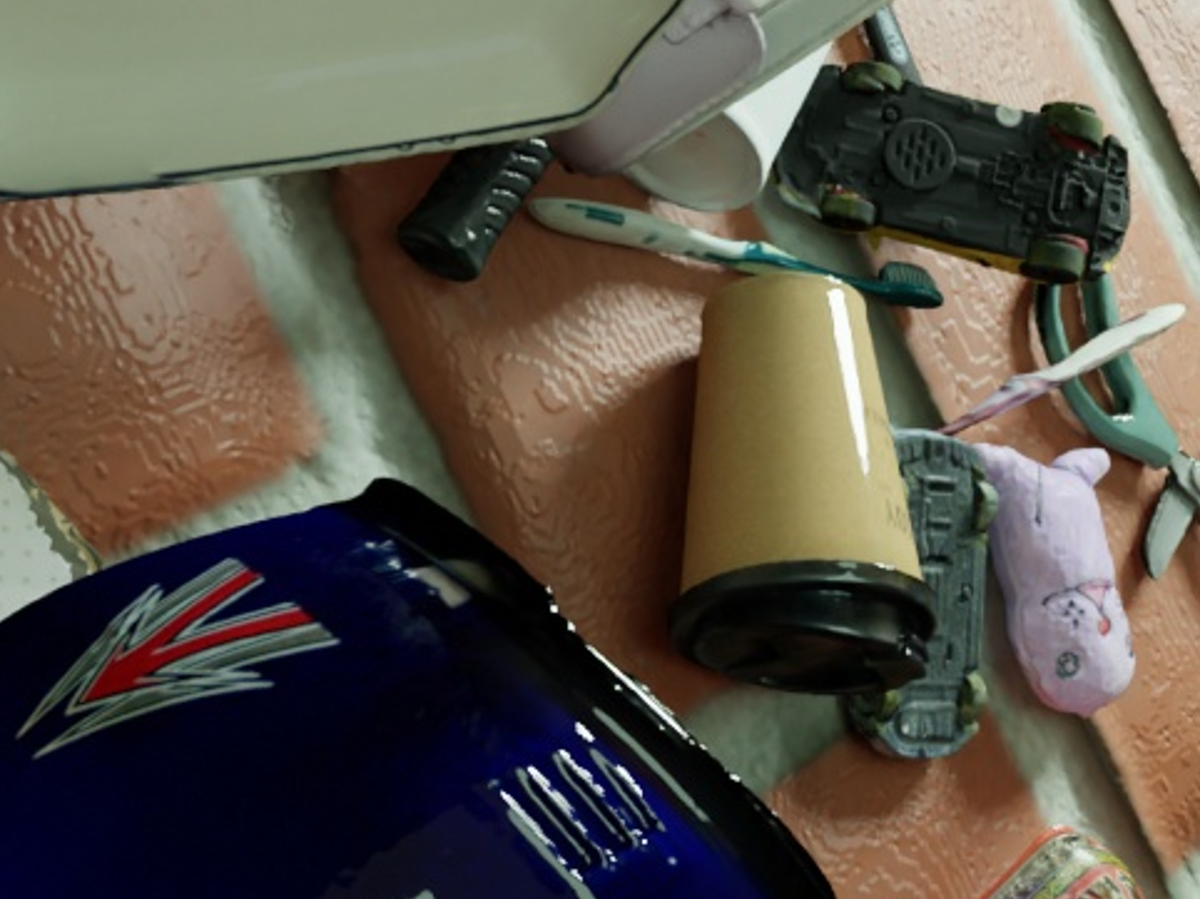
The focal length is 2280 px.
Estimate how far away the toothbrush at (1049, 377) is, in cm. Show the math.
Edges: (942, 429), (1186, 307)
Actual size across the view ≈ 10.9 cm
Size in the image = √((1186 - 942)² + (429 - 307)²) = 273 px
Depth = focal length × actual size / size in the image = 2280 × 10.9 / 273 = 91.0 cm
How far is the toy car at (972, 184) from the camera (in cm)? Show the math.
Edges: (789, 127), (1129, 218)
Actual size across the view ≈ 14.0 cm
Size in the image = √((1129 - 789)² + (218 - 127)²) = 352 px
Depth = focal length × actual size / size in the image = 2280 × 14.0 / 352 = 90.7 cm
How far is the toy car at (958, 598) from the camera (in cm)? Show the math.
Edges: (962, 442), (902, 759)
Actual size across the view ≈ 11.9 cm
Size in the image = √((962 - 902)² + (759 - 442)²) = 323 px
Depth = focal length × actual size / size in the image = 2280 × 11.9 / 323 = 84.0 cm
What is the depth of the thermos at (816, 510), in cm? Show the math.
Edges: (829, 278), (784, 691)
Actual size across the view ≈ 14.5 cm
Size in the image = √((829 - 784)² + (691 - 278)²) = 415 px
Depth = focal length × actual size / size in the image = 2280 × 14.5 / 415 = 79.7 cm
